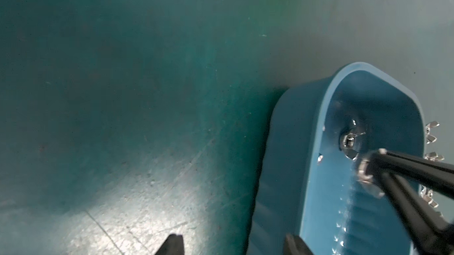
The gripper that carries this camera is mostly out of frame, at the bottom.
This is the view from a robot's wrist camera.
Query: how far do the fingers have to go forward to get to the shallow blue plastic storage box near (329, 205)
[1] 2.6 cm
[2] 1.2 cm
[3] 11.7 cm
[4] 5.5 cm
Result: [3] 11.7 cm
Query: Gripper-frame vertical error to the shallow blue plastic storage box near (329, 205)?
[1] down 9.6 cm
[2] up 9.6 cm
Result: [1] down 9.6 cm
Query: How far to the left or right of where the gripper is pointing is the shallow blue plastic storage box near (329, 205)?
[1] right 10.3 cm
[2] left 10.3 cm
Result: [1] right 10.3 cm
